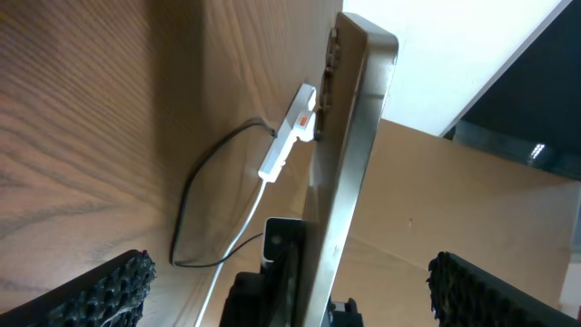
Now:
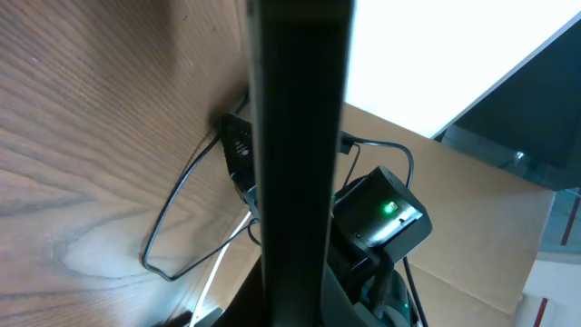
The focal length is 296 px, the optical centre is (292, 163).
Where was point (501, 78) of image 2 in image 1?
[511, 60]
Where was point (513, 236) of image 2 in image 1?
[541, 235]
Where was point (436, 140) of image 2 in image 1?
[446, 138]
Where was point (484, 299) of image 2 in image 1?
hidden
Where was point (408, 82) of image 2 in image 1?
[410, 76]
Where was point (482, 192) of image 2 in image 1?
[501, 189]
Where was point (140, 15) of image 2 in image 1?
out of view
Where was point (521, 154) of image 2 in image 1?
[542, 146]
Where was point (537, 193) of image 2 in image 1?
[563, 186]
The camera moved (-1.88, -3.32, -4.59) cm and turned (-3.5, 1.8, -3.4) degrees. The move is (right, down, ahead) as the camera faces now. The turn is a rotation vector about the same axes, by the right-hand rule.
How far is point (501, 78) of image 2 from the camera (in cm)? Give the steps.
Same point in image 1: (511, 60)
Lens distortion: small
Corrected for the turn = (511, 60) rotated by (3.5, -1.8, 3.4) degrees = (508, 55)
Disparity in y = 55 - 78 = -23 px
Pixels from centre = 55 - 163 = -108 px
Depth = (focal length · move down - pixels from centre · move ahead) / disparity = (296 · (-3.32) - (-108) · (-4.59)) / (-23) = (-982.72 - 495.72) / (-23) = -1478.44 / (-23) = 64.3 cm
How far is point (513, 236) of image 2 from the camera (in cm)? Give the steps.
Same point in image 1: (541, 235)
Lens distortion: small
Corrected for the turn = (541, 235) rotated by (3.5, -1.8, 3.4) degrees = (518, 228)
Disparity in y = 228 - 236 = -8 px, too small to triangulate
Depth by eye ≈ 89.6 cm
